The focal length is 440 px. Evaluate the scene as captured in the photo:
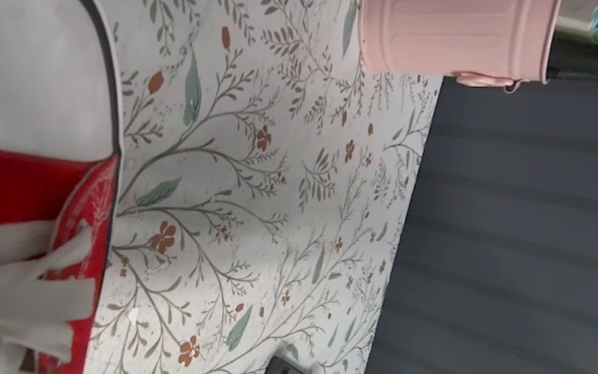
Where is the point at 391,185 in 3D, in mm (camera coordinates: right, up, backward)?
(90, -2, -499)

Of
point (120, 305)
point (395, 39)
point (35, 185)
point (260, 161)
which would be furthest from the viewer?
point (395, 39)

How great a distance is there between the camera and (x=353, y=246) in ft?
1.441

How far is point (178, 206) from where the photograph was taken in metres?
0.215

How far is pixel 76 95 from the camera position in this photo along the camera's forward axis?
0.110m

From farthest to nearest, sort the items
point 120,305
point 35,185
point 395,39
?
point 395,39 > point 120,305 > point 35,185

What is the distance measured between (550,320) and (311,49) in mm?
436

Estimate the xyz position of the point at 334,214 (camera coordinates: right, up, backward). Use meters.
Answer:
(0.026, -0.024, -0.385)

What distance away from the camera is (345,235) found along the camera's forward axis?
416 millimetres

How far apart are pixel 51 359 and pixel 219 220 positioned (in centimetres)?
14.8

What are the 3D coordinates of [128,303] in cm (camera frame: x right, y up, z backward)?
(-8.1, -5.2, -19.6)

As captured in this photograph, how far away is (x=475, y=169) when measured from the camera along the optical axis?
604mm

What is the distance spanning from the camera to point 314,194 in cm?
34.6

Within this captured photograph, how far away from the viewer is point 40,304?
3.78 inches

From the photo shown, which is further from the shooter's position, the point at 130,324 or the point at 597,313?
the point at 597,313

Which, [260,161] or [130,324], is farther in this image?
[260,161]

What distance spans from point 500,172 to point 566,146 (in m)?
0.064

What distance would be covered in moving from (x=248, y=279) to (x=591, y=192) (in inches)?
16.84

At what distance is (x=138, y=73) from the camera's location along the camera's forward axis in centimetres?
18.0

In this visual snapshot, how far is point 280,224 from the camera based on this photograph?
0.310 meters

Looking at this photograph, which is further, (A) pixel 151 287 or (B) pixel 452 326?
(B) pixel 452 326

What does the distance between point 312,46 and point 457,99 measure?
365 millimetres

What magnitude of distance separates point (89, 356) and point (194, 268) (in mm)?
73
